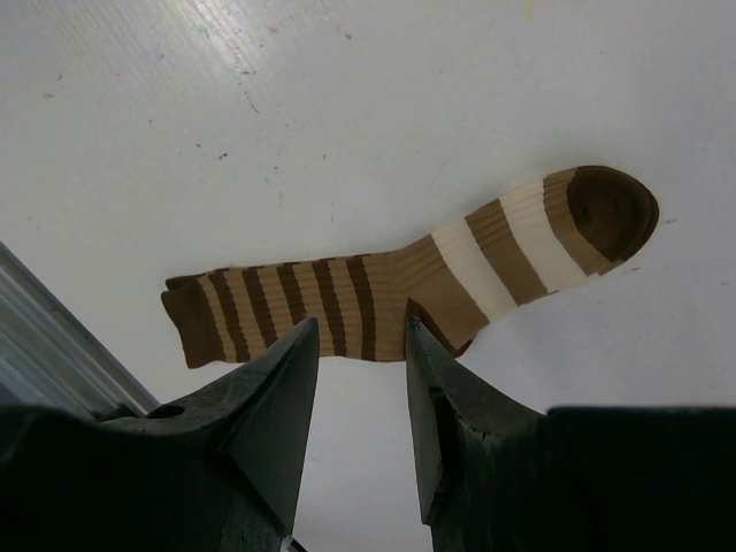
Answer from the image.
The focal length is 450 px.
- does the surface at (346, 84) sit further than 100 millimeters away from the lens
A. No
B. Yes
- B. Yes
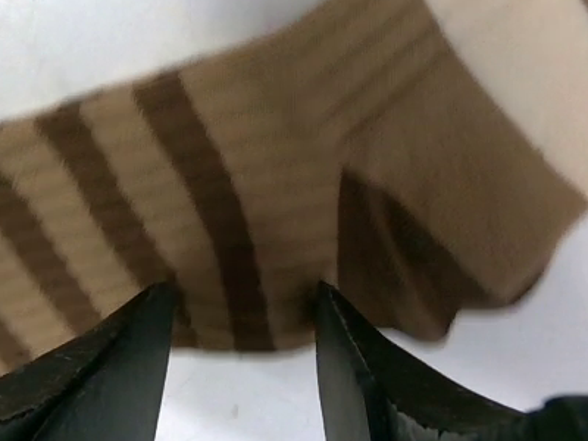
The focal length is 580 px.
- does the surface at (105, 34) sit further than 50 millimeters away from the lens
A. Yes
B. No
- A. Yes
